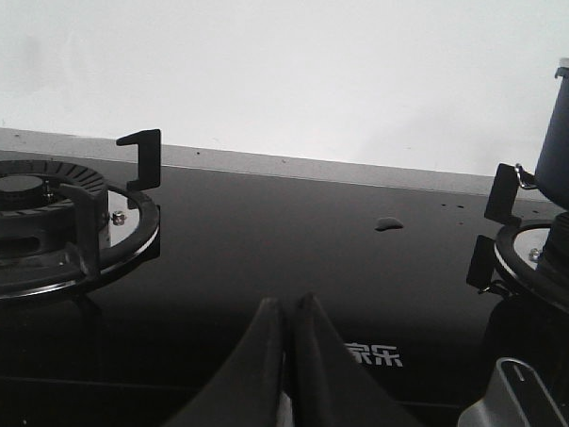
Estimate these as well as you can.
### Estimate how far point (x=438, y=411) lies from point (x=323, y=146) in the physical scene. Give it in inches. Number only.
15.4

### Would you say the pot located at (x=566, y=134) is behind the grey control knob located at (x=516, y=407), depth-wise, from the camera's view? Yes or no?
Yes

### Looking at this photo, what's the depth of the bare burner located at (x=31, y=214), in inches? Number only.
10.9

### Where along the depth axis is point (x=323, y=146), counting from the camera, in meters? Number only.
0.565

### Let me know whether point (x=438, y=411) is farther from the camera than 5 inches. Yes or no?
Yes

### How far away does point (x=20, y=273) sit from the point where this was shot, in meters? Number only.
0.267

